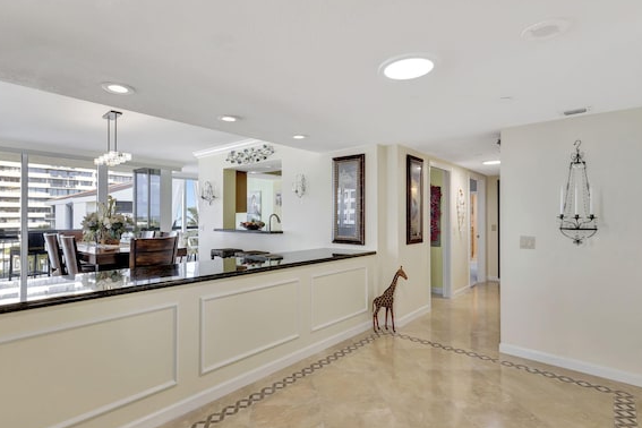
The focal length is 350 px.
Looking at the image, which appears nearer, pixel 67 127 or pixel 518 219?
pixel 518 219

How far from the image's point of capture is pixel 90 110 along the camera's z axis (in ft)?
12.5

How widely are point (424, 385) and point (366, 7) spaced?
2.57m

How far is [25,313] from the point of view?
1595mm

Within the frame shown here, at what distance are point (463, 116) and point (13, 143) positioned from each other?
6.36 meters

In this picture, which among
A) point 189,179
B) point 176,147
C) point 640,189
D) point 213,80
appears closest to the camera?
point 213,80

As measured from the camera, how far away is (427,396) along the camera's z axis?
253 cm

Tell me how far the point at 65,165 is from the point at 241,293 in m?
5.44

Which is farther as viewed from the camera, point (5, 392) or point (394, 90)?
point (394, 90)

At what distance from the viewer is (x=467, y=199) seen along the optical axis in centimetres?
607

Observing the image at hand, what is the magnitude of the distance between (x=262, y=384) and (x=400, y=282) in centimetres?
211

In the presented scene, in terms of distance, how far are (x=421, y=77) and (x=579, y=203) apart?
196 cm

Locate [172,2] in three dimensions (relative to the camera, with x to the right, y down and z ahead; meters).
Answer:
(-0.57, -0.81, 1.31)

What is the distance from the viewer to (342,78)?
2090mm

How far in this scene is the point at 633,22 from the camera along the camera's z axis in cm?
154

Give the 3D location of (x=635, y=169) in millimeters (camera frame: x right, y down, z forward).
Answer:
(2431, -347, 2759)

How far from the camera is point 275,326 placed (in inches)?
115

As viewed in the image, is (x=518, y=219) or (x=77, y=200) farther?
(x=77, y=200)

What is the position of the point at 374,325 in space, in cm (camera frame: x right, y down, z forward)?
(61, 129, 405)

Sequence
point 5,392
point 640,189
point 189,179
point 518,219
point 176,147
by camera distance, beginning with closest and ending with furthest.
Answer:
1. point 5,392
2. point 640,189
3. point 518,219
4. point 176,147
5. point 189,179

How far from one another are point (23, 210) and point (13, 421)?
204 inches

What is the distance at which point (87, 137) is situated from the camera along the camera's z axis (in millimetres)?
5069

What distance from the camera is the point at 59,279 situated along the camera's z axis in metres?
2.13
